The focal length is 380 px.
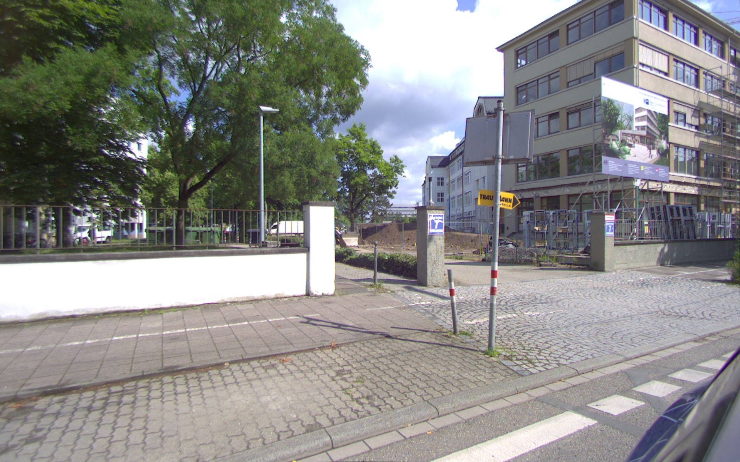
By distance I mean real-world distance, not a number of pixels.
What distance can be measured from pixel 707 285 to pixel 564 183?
1106 inches

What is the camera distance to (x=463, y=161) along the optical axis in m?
5.37

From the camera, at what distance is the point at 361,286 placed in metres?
8.78

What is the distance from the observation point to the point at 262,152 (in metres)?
11.0

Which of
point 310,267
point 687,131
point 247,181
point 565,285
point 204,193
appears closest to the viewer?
point 310,267

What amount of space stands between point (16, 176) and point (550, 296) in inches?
626

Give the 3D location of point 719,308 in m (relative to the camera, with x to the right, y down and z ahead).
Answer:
(7.11, 1.58, 7.67)

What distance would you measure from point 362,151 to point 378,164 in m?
2.06

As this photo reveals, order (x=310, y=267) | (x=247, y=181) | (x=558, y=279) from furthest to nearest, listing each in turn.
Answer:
(x=247, y=181) → (x=558, y=279) → (x=310, y=267)

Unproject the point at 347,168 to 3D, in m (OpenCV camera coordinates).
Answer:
(-1.80, -5.65, 38.83)

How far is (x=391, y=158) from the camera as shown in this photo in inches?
1527

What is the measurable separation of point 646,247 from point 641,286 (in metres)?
5.23

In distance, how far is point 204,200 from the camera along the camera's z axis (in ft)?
176

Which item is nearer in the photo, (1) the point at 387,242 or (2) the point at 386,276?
(2) the point at 386,276

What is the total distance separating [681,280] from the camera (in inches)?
432

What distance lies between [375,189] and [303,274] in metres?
29.3

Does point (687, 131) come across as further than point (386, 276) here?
Yes

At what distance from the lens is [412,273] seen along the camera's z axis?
10.9 m

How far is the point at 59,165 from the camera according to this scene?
12.5m

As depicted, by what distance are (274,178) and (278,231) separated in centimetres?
1307

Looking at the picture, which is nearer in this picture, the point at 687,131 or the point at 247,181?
the point at 247,181

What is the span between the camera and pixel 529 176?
43677 mm

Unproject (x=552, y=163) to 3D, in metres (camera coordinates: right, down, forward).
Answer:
(21.44, -6.92, 43.86)
